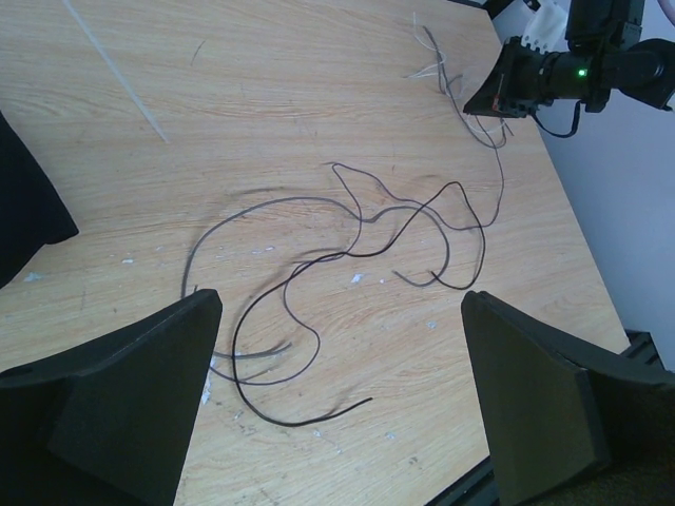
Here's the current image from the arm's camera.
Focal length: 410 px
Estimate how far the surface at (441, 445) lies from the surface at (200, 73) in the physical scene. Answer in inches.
about 19.2 inches

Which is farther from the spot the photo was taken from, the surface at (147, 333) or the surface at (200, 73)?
the surface at (200, 73)

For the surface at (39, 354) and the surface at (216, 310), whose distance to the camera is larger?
the surface at (39, 354)

